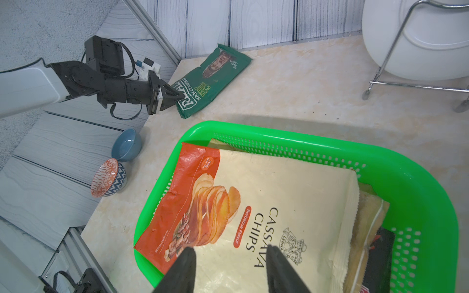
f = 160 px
Q1. Given the gripper's current pointing direction, how far ahead of the fingertips is the cream cassava chips bag near (241, 202)? Tell me briefly.
A1. 114 millimetres forward.

Q2. Quick check: fingertips to the bright green basket near (421, 218), along the approach axis, how far? Answer in a sentence.
A2. I'd say 53 millimetres.

Q3. left or right to line up w/ the bright green basket near (421, 218)? Tell me briefly.
A3. Right, that's it.

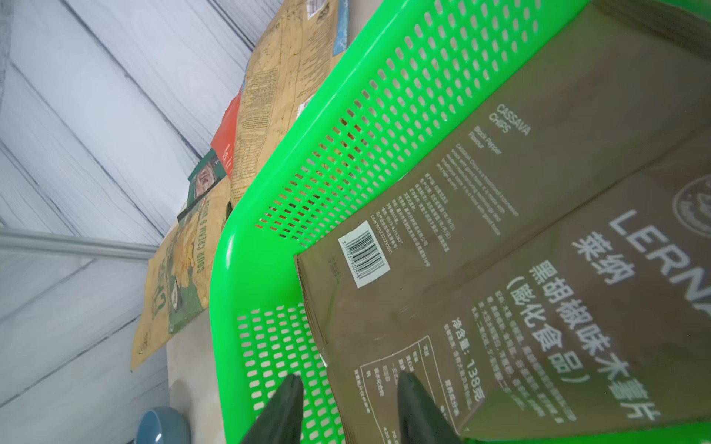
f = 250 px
Q4. Given the gripper's current pointing direction, how far ahead of the fingertips is the bright green basket near (433, 54)? Tell me briefly.
A4. 124 millimetres forward.

Q5. left or right to line up w/ the bright green basket near (433, 54)? Tell me briefly.
A5. Right, that's it.

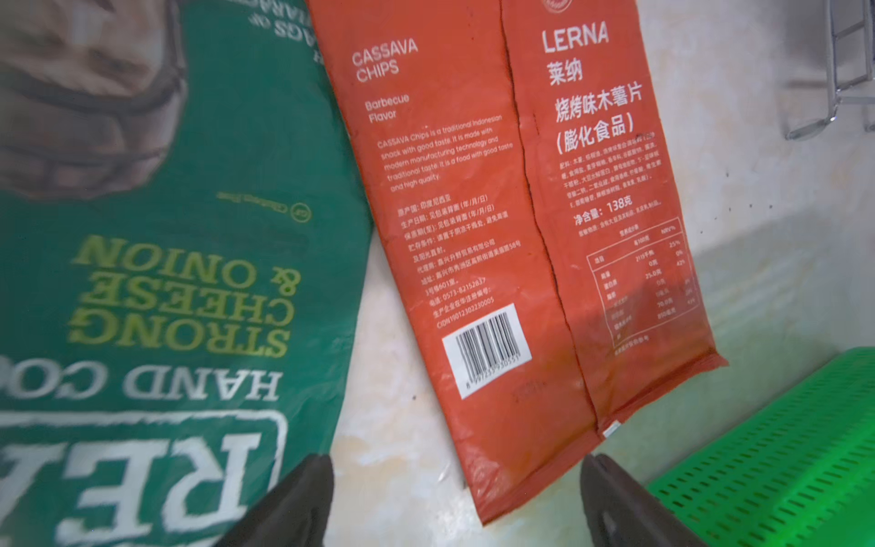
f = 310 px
Q6. Given the gripper's current pointing direction, how far ahead of the fingertips is the bright green basket near (779, 483)? Tell me briefly.
A6. 34 millimetres forward.

Q7. left or right to line up w/ the bright green basket near (779, 483)? Tell me briefly.
A7. Right, that's it.

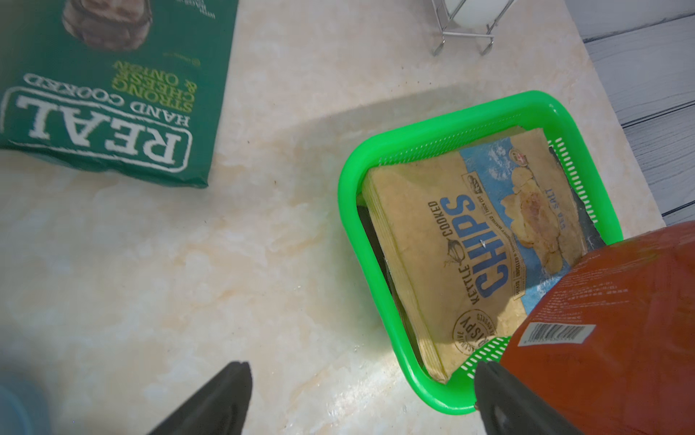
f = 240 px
Q8. Given the gripper's current pointing direction, how far ahead of the fingertips is the bright green basket near (425, 139)? Tell me briefly.
A8. 214 millimetres forward.

Q9. left or right to line up w/ the dark green REAL bag near (114, 70)? Tell me briefly.
A9. Left, that's it.

